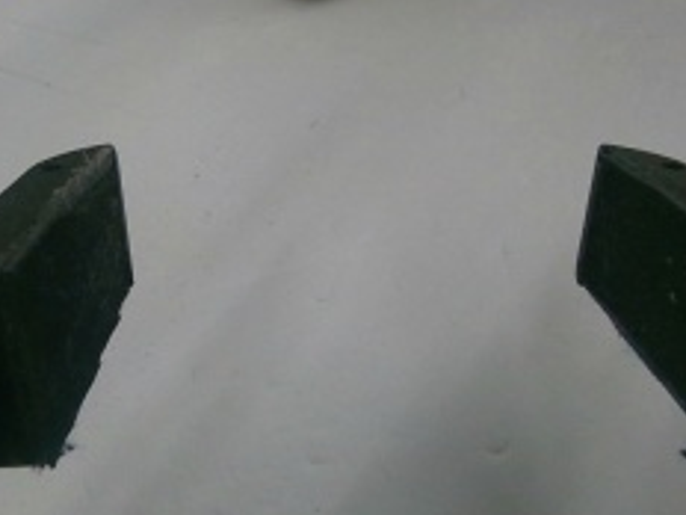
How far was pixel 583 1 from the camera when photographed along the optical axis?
0.200m

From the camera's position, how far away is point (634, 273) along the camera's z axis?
97 millimetres

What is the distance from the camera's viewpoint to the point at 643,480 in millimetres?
115

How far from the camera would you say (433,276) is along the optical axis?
15.3 cm

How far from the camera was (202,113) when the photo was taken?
8.63 inches

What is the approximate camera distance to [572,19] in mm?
196

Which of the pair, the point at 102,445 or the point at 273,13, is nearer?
the point at 102,445

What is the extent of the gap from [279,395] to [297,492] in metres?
0.022

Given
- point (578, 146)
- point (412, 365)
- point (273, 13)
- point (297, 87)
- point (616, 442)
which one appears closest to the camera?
point (616, 442)

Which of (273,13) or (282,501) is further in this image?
(273,13)

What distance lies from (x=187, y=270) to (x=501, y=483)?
98mm

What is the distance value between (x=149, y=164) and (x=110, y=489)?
10.7cm

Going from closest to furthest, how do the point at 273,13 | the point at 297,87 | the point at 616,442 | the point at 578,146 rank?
the point at 616,442, the point at 578,146, the point at 297,87, the point at 273,13

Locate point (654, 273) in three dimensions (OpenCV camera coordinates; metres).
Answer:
(0.044, 0.002, 0.092)

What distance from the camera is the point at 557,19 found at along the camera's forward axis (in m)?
0.198

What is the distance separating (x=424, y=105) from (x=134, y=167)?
0.097 meters

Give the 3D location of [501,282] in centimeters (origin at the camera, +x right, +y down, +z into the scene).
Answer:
(3.6, 0.6, 14.7)

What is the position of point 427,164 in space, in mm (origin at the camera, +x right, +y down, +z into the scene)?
(23, -26, 175)

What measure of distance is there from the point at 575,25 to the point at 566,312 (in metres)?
0.102

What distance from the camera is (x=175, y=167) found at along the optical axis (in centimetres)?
20.5

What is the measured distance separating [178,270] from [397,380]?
71 millimetres

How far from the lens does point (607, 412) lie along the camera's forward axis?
124mm
